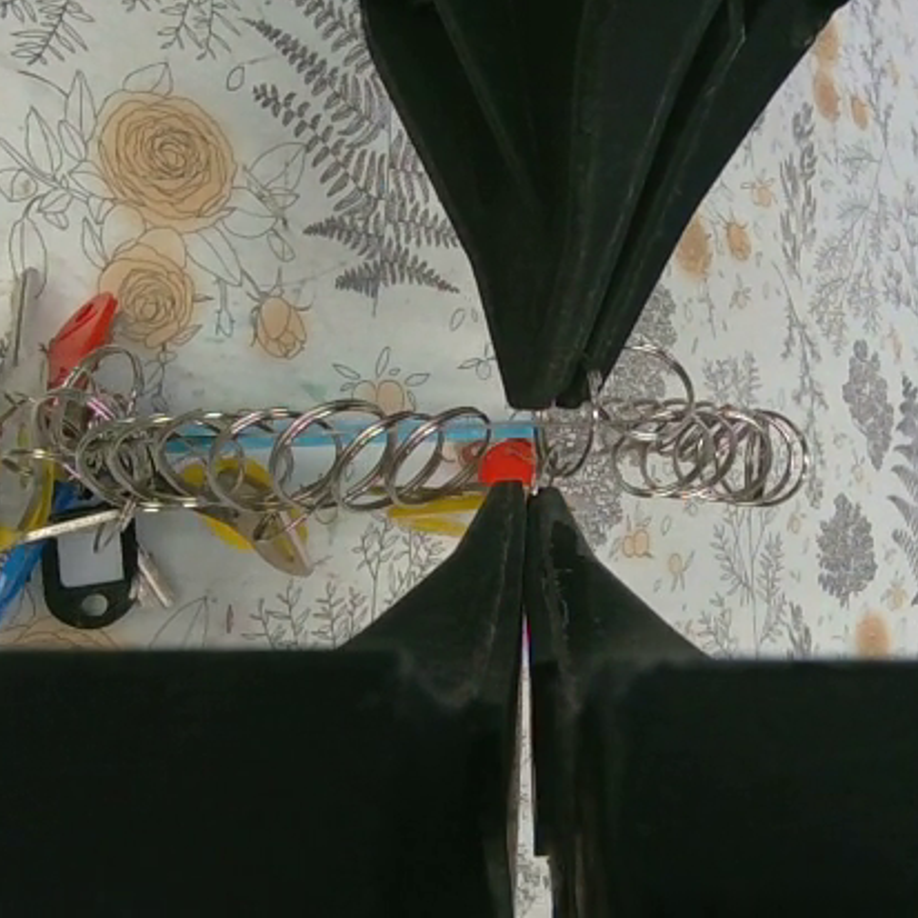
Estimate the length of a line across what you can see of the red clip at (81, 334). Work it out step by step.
True size ≈ 2.4 cm
Edges: (48, 368), (116, 301)
Size in the image = sqrt((116 - 48)^2 + (368 - 301)^2) = 95 px
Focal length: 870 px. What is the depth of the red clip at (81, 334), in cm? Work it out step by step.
Distance = focal length * true size / size in the image = 870 * 2.4 / 95 = 22.0 cm
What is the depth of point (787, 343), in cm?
45.0
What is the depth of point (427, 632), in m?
0.082
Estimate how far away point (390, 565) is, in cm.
28.1
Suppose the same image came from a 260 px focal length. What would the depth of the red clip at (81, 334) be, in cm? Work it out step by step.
Distance = focal length * true size / size in the image = 260 * 2.4 / 95 = 6.6 cm
